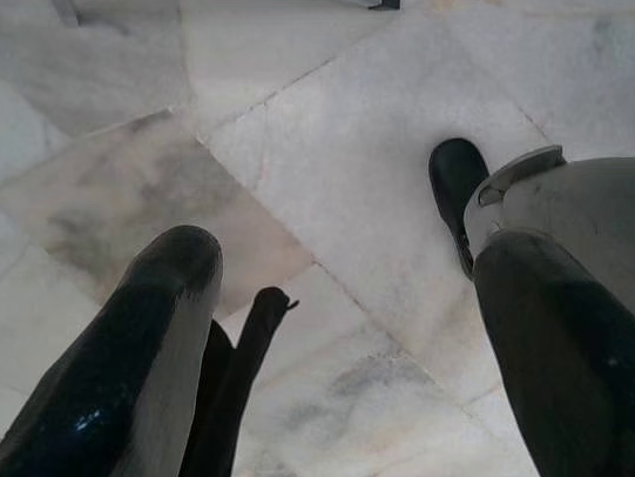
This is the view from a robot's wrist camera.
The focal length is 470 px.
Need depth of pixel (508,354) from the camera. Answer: Somewhere near 90 millimeters.
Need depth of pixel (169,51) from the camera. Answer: Somewhere near 592 millimeters.
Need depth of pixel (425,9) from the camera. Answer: Somewhere near 552 millimeters.
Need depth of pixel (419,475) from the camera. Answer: Somewhere near 703 millimeters.
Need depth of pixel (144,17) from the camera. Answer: Somewhere near 584 millimeters.
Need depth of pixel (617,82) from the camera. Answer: Somewhere near 547 millimeters.
